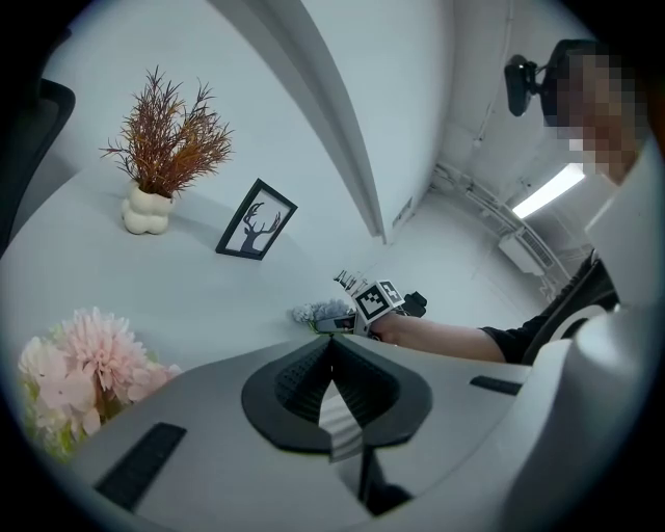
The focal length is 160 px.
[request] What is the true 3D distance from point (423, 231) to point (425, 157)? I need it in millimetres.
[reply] 1539 millimetres
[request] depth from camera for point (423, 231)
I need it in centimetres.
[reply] 279 centimetres
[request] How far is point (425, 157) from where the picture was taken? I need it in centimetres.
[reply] 159 centimetres
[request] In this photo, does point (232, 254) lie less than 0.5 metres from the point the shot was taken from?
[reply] yes
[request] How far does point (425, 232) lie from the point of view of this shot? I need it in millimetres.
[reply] 2777 millimetres
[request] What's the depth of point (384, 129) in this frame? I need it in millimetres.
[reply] 785 millimetres
